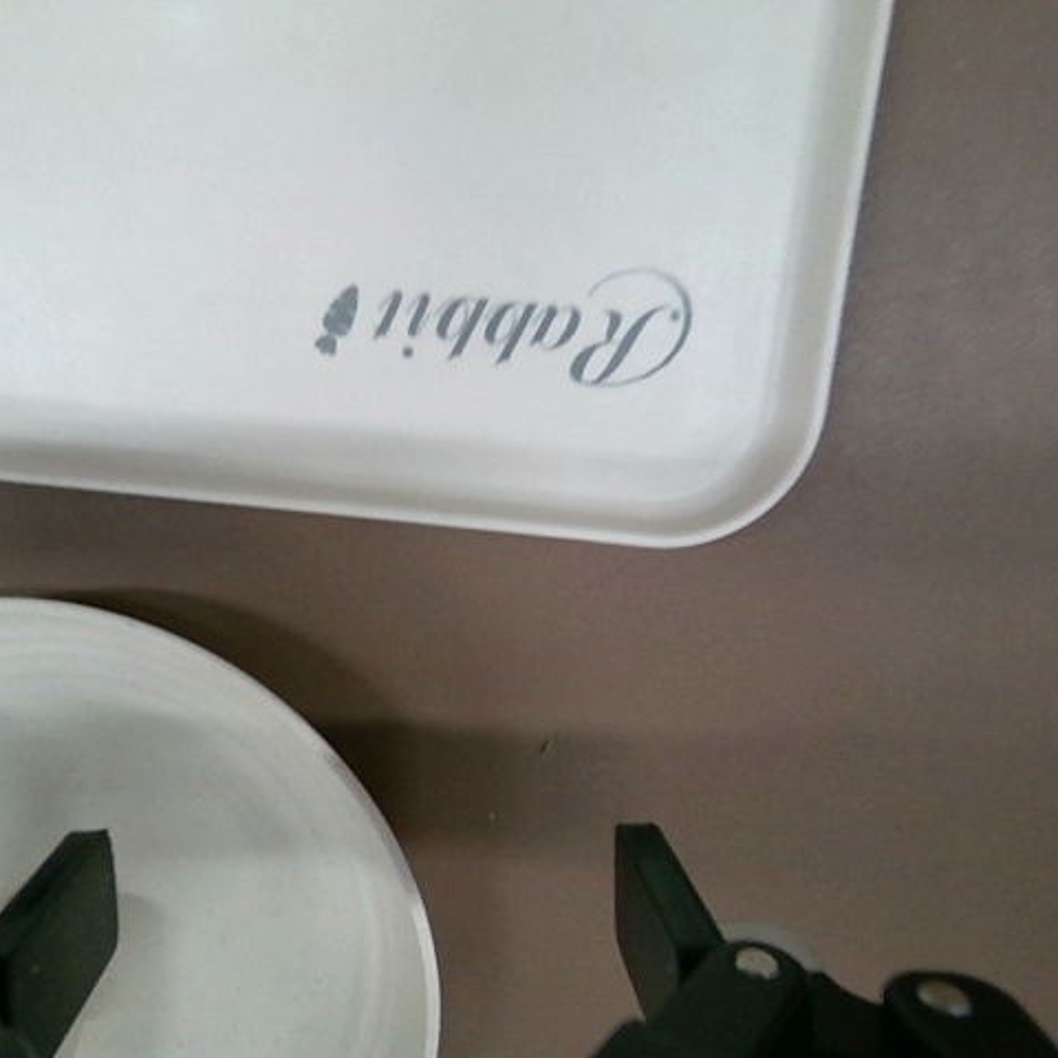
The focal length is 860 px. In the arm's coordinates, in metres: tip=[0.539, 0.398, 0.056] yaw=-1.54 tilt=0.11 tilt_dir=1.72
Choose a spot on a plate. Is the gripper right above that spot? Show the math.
Plate: at (155, 752)
Spot straight below the gripper: (402, 733)
Offset right in the picture ≈ -0.063 m
Offset up in the picture ≈ -0.003 m
Picture right, in the arm's axes = (cos(yaw), sin(yaw)) = (cos(-1.54), sin(-1.54)) = (0.031, -1.000)
Picture up, in the arm's axes = (-sin(yaw), cos(yaw)) = (1.000, 0.031)
Move = offset right × picture right + offset up × picture up = -0.063 × (0.031, -1.000) + (-0.003) × (1.000, 0.031) = (-0.005, 0.063) m
Target = tip + move = (0.539, 0.398) + (-0.005, 0.063) = (0.534, 0.461) m
Length of the move = √((-0.005)² + 0.063²) = 0.063 m
Lined up (within 0.02 m)? 0.063 ≥ 0.02, so no
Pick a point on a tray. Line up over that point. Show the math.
Tray: at (265, 221)
Spot straight below the gripper: (402, 733)
Offset right in the picture ≈ -0.030 m
Offset up in the picture ≈ 0.128 m
Picture right, in the arm's axes = (cos(yaw), sin(yaw)) = (cos(-1.54), sin(-1.54)) = (0.031, -1.000)
Picture up, in the arm's axes = (-sin(yaw), cos(yaw)) = (1.000, 0.031)
Move = offset right × picture right + offset up × picture up = -0.030 × (0.031, -1.000) + 0.128 × (1.000, 0.031) = (0.127, 0.034) m
Target = tip + move = (0.539, 0.398) + (0.127, 0.034) = (0.666, 0.432) m
Length of the move = √(0.127² + 0.034²) = 0.131 m
Lined up to begin with (within 0.02 m)? 0.131 ≥ 0.02, so no
